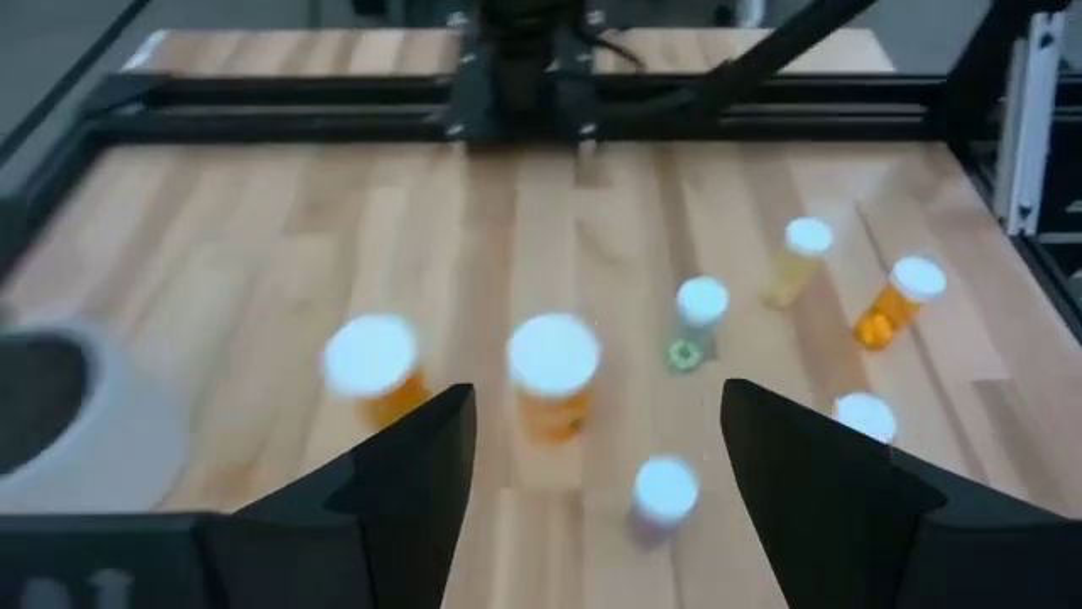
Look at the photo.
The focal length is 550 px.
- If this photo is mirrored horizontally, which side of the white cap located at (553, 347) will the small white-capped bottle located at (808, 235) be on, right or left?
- left
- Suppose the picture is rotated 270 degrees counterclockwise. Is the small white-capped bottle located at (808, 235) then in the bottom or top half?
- bottom
